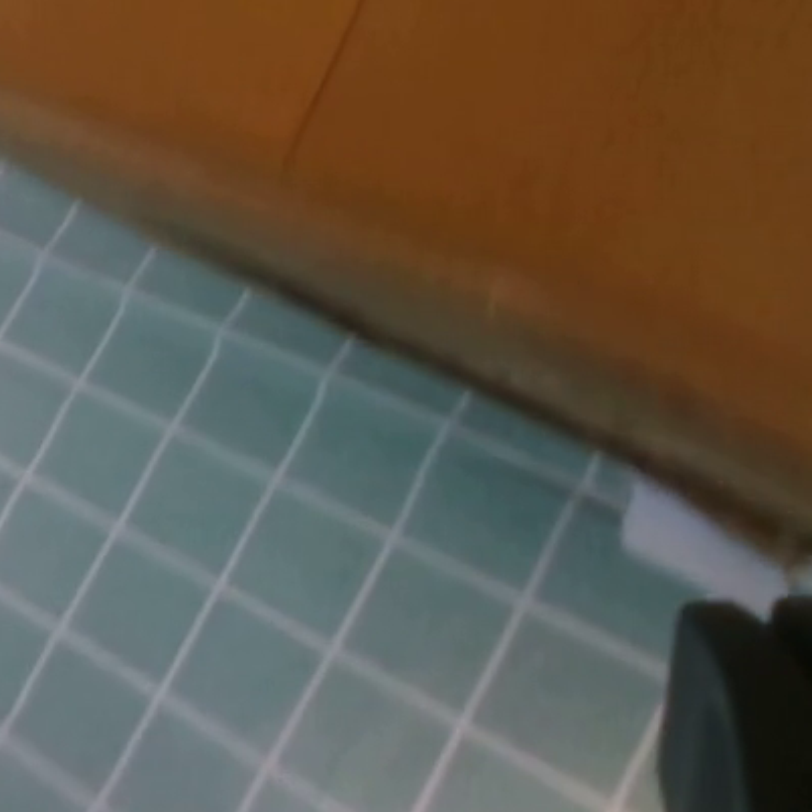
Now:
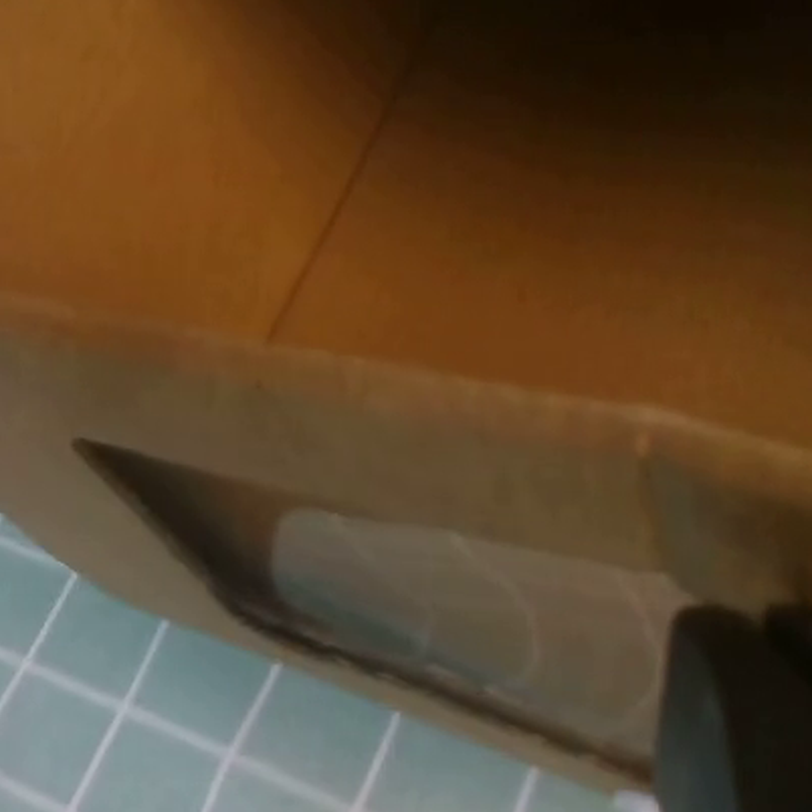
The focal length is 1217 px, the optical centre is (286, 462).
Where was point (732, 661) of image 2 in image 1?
on the gripper
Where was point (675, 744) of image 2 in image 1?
on the gripper
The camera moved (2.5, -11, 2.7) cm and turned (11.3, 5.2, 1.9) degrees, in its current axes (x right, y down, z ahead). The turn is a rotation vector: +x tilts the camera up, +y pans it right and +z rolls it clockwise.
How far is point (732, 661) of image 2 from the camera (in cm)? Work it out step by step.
Match in image 1: it moves with the camera, so can't triangulate
Estimated depth ~ 9.4 cm
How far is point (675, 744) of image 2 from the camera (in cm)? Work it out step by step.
Match in image 1: it moves with the camera, so can't triangulate
Estimated depth ~ 11.2 cm
